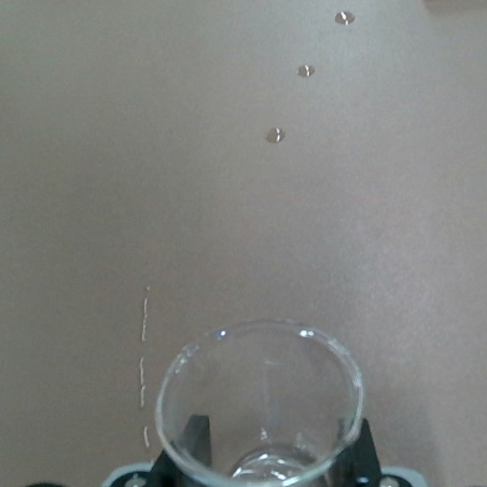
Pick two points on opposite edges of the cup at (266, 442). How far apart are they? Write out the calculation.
Actual span ≈ 5.2 cm
Opposite edges: (162, 442), (353, 442)
Apparent span = 353 − 162 = 191 px
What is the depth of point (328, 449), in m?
0.160
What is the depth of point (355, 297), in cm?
19.2
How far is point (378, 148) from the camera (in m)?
0.231
